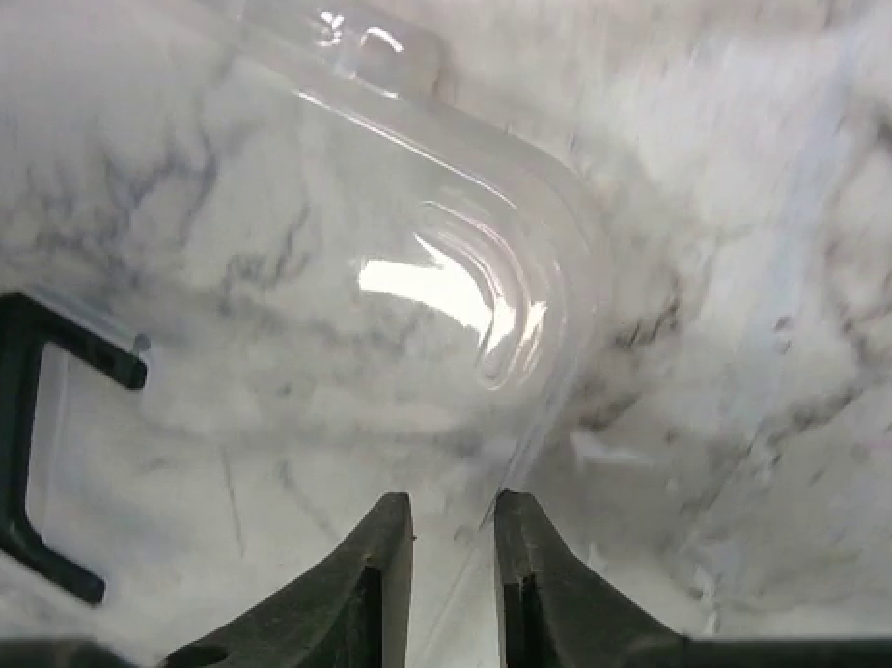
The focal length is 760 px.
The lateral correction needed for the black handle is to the left.
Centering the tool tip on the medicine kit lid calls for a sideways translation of 4.4 centimetres left.
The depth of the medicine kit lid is 17.1 centimetres.
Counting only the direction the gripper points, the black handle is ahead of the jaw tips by 4.7 centimetres.
